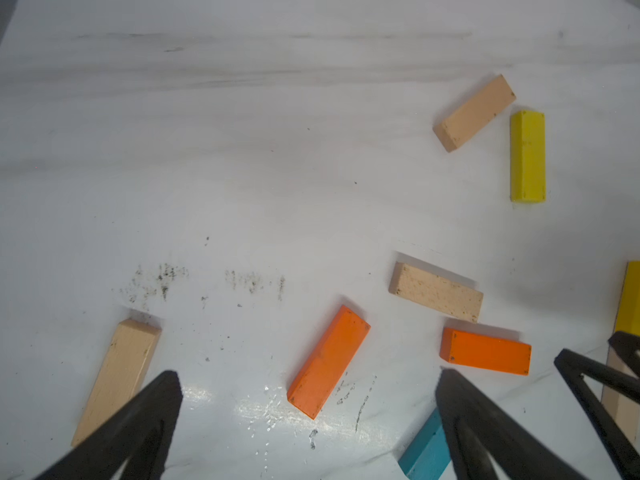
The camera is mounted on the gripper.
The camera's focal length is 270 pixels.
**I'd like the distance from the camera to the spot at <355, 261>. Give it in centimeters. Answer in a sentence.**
The spot at <355, 261> lies at roughly 25.7 centimeters from the camera.

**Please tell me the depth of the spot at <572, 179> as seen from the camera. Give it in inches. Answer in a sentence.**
From the lens, the spot at <572, 179> is about 12.2 inches away.

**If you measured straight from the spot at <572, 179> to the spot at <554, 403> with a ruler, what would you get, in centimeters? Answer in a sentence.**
The spot at <572, 179> and the spot at <554, 403> are 22.8 centimeters apart.

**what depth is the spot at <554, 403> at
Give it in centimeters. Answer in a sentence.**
The estimated depth of the spot at <554, 403> from the camera is 29.7 centimeters.

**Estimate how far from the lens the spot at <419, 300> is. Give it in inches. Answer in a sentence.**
The spot at <419, 300> appears at a camera distance of 10.0 inches.

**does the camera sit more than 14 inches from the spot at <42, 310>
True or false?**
False.

